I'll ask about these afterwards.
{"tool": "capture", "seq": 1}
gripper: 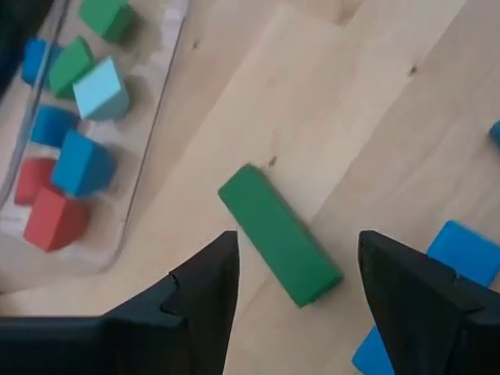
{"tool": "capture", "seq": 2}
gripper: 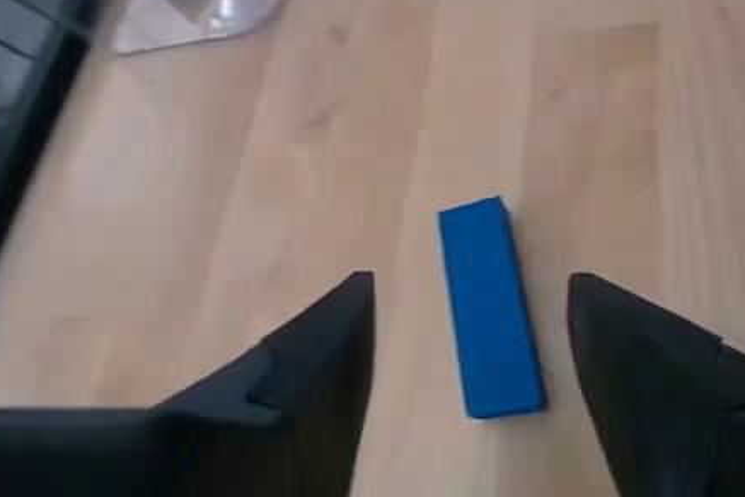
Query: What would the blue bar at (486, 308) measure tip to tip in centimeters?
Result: 7
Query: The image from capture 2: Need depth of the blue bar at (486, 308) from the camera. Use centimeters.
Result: 18
